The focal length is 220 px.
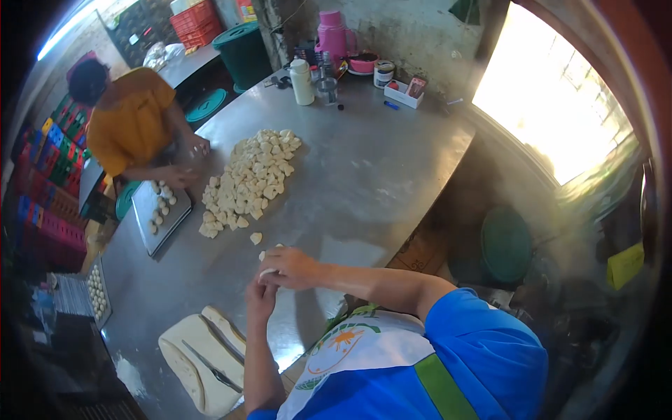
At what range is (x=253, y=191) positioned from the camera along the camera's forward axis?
756 mm

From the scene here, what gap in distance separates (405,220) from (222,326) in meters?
0.744

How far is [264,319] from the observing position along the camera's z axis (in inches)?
16.13

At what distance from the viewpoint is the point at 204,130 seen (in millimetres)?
975

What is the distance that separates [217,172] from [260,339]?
27.61 inches

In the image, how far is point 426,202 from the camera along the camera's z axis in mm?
749

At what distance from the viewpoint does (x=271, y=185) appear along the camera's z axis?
78.0 cm

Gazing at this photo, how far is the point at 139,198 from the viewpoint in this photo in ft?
2.741

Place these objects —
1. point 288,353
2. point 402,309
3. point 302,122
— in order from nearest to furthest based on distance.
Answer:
point 402,309
point 288,353
point 302,122

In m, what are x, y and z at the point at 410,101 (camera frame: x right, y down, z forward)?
(0.397, -0.550, 0.906)

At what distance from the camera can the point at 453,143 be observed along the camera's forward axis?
827mm

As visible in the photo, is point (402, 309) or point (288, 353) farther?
point (288, 353)

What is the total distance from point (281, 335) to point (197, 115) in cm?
199.8

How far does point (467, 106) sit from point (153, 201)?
1.634 meters

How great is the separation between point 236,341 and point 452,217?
1.317m

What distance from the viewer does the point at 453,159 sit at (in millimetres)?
800

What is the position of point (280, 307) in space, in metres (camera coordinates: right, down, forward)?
(-0.159, 0.307, 0.645)

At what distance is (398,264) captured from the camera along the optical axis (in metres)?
1.535

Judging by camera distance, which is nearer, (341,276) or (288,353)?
(341,276)

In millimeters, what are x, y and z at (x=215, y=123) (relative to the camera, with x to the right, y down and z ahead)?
(-632, -500, 999)

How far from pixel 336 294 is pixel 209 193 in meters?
0.623

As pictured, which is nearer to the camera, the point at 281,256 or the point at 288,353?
the point at 281,256

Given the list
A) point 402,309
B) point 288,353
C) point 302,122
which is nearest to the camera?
point 402,309
